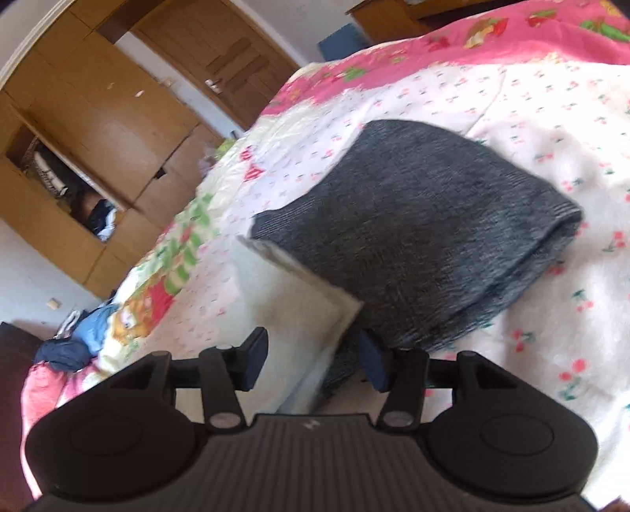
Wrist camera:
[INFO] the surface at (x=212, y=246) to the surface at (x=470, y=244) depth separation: 377 mm
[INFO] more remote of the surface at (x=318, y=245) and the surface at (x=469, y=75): The surface at (x=469, y=75)
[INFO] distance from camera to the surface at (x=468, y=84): 255 mm
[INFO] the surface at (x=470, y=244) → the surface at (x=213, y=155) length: 2045 mm
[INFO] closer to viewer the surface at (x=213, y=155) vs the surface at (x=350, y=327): The surface at (x=350, y=327)
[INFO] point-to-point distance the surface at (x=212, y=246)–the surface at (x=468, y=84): 477 mm
